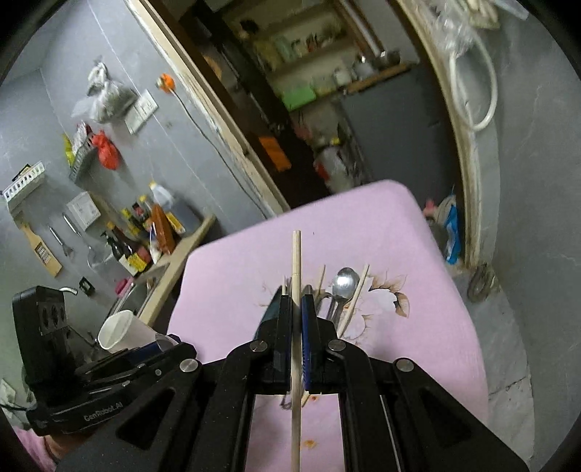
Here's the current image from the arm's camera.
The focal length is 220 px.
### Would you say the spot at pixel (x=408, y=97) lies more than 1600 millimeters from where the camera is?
no

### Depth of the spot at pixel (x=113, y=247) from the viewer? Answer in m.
about 0.754 meters

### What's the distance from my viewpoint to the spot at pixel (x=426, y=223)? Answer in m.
about 0.260 meters

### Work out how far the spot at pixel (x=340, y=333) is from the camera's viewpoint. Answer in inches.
about 8.7 inches

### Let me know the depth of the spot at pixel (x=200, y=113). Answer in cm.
about 57.5 centimeters

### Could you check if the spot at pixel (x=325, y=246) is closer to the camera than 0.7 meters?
yes

